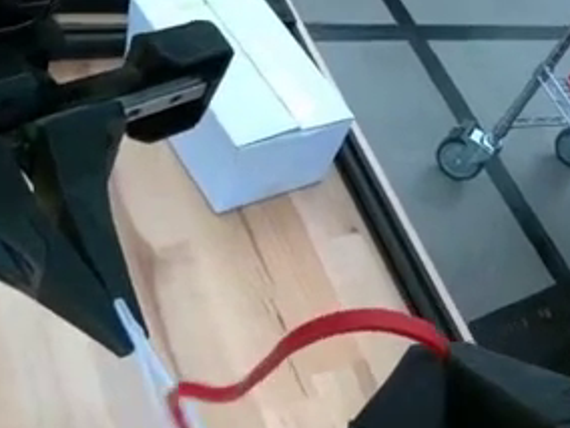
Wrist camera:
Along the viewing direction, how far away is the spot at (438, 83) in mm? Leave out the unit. 1870
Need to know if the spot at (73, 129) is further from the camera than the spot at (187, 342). No
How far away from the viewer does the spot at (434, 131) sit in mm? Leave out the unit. 1738
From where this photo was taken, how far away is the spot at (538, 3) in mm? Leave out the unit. 2330
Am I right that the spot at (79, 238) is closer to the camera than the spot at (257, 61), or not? Yes
